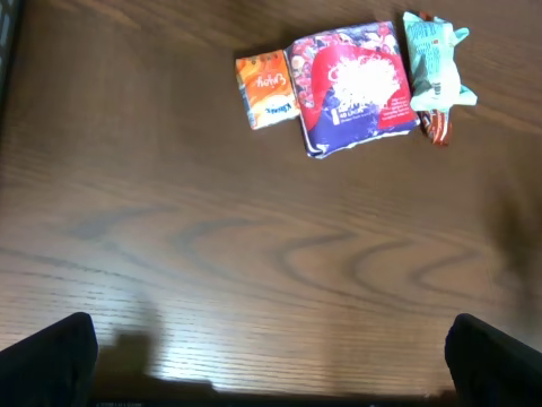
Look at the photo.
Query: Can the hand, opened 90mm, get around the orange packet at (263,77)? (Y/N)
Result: Y
